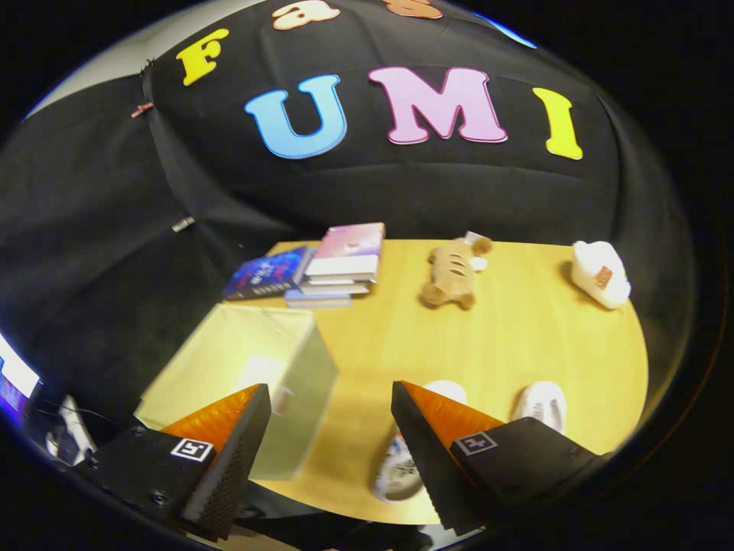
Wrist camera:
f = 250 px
From this vantage point, how far off is the plush toy at (453, 274)? -> 51.4 centimeters
For this image, is the camera closer to the wooden table at (524, 337) or not, when compared with the dark book at (267, 274)? Reply YES or NO. -> YES
What's the length of the vector from the dark book at (267, 274) to the plush toy at (453, 274)? -> 47.4 centimeters
Can you estimate how far point (376, 410) is from the translucent storage box at (252, 368)? -> 26.8 centimeters
How far is point (410, 102) from me, looking through this camera? -> 53.0 centimeters
Give me the depth of point (368, 346). -> 46.6 centimeters
